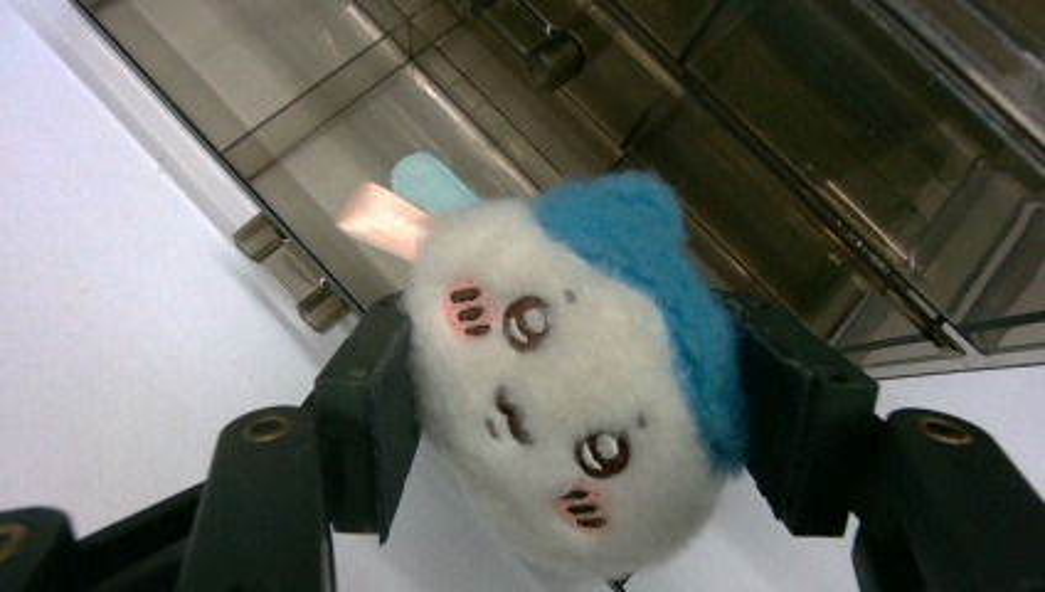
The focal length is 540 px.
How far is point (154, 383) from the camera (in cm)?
14.1
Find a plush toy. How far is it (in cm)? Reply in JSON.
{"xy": [582, 408], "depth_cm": 6.3}
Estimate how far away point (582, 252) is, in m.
0.07
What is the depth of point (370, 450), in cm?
6.4
